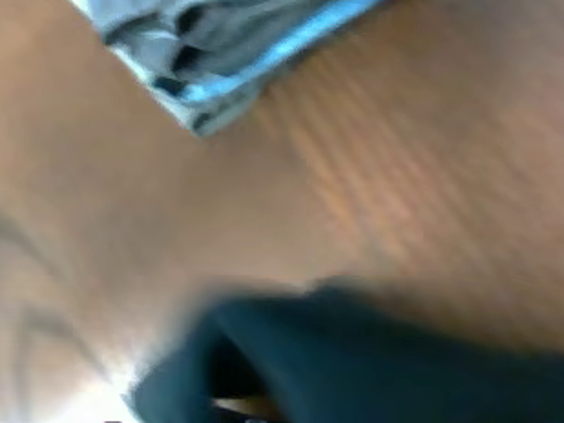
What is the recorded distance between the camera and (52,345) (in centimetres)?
39.0

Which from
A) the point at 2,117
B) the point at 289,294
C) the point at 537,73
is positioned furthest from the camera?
the point at 2,117

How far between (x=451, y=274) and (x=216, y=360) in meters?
0.15

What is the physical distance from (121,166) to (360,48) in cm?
19.1

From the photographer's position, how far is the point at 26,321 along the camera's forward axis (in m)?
0.40

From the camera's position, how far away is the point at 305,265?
38.8cm

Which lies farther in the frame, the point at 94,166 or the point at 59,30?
the point at 59,30

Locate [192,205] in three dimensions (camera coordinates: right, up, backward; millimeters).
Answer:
(-64, 4, -414)

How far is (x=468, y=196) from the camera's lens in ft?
1.28

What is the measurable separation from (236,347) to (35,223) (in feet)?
0.60

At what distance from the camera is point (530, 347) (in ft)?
1.16

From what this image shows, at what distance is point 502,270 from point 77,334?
0.27m

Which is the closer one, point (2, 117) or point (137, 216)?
point (137, 216)

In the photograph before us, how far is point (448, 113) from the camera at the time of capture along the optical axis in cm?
41.3

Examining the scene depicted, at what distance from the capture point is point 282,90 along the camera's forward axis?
0.44 metres

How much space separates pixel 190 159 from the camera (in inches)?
16.81

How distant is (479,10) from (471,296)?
7.89 inches

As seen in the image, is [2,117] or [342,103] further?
[2,117]

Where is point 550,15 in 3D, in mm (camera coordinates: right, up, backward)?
(172, 127, -429)

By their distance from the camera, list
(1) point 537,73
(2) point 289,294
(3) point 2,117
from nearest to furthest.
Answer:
(2) point 289,294 → (1) point 537,73 → (3) point 2,117

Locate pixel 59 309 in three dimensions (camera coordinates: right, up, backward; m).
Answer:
(-0.158, -0.069, -0.399)

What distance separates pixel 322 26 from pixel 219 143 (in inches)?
4.14

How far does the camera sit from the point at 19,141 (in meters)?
0.46
